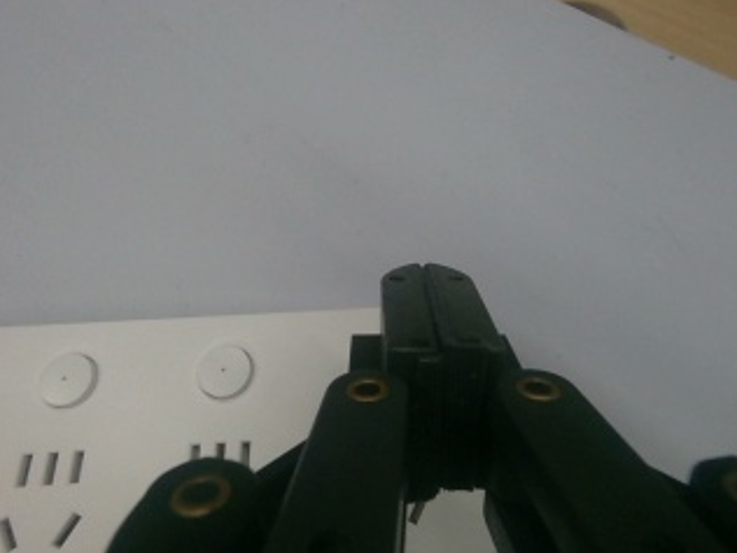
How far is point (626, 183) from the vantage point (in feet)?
0.661

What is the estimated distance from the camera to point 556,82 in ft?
0.733

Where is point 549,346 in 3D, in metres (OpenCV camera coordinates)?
(0.061, 0.024, 0.172)

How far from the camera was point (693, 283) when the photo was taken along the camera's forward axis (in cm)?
18.4

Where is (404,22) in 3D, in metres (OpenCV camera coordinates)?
(0.017, -0.120, 0.238)

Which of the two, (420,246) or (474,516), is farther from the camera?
(420,246)

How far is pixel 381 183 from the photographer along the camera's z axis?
0.199 metres

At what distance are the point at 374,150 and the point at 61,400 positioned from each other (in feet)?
0.455

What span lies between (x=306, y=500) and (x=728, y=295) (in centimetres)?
19.1

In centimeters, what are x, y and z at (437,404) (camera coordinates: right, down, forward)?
(1.0, 1.8, 7.3)

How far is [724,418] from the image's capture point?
0.163m

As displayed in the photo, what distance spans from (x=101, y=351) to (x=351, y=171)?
11.1cm

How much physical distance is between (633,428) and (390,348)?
0.125 metres

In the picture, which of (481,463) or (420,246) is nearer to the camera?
(481,463)

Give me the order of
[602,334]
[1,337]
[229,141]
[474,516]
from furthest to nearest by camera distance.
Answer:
[229,141] > [602,334] > [1,337] > [474,516]

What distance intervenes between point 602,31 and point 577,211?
0.107m

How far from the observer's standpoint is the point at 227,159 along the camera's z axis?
20.3 centimetres

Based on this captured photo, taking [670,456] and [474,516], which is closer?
[474,516]

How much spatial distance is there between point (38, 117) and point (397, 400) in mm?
220

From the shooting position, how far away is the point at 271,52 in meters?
0.229

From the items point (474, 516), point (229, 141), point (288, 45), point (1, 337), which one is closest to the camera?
point (474, 516)

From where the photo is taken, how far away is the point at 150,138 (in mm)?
207

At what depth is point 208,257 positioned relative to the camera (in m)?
0.184
